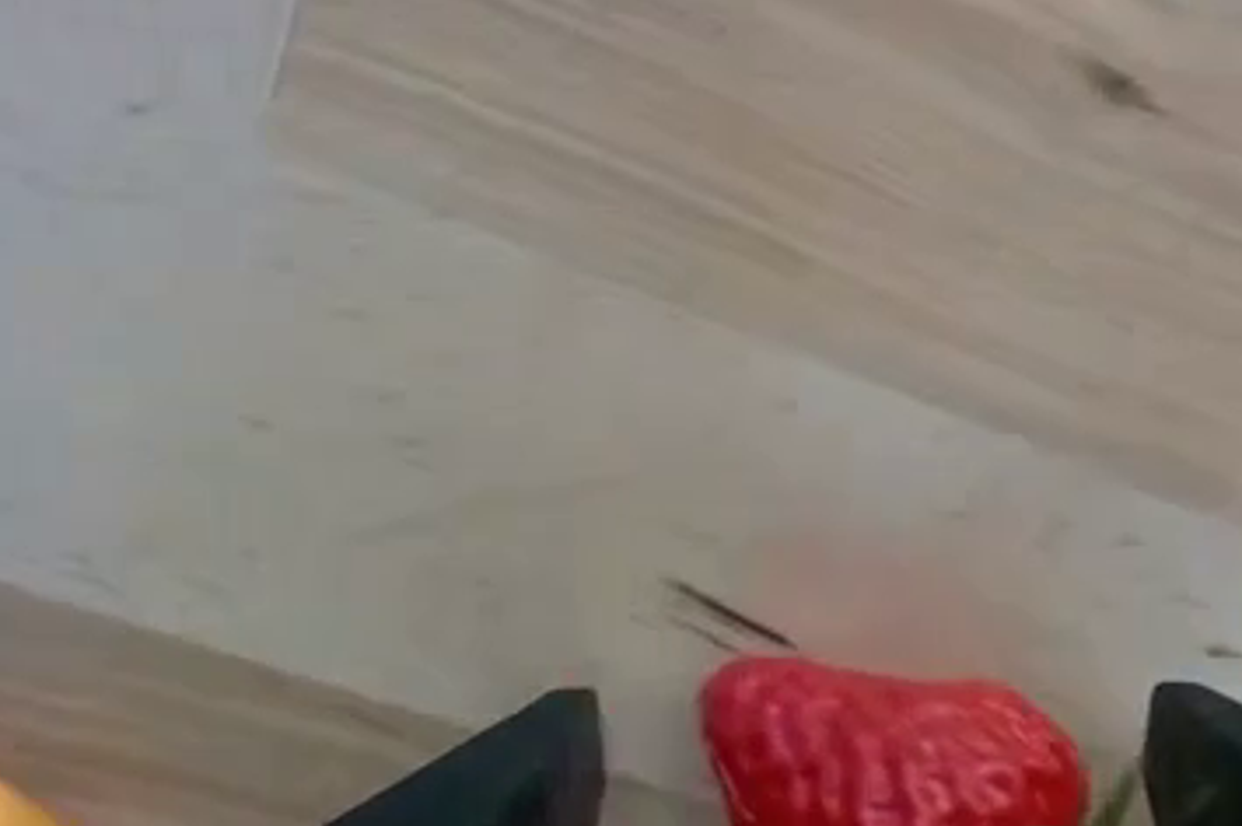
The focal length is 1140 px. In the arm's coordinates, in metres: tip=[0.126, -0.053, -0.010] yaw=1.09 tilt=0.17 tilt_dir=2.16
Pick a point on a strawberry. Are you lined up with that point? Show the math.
Strawberry: at (904, 785)
Spot straight below the gripper: (900, 748)
Error right in the picture ~ -0.002 m
Error up in the picture ~ 0.001 m
Picture right, in the arm's axes = (cos(yaw), sin(yaw)) = (cos(1.09), sin(1.09)) = (0.462, 0.887)
Picture up, in the arm's axes = (-sin(yaw), cos(yaw)) = (-0.887, 0.462)
Move = error right * picture right + error up * picture up = -0.002 * (0.462, 0.887) + 0.001 * (-0.887, 0.462) = (-0.002, -0.001) m
Goal = tip + move = (0.126, -0.053) + (-0.002, -0.001) = (0.124, -0.054) m
Distance to move = sqrt((-0.002)**2 + (-0.001)**2) = 0.002 m
Lined up (within 0.02 m)? 0.002 < 0.02, so yes
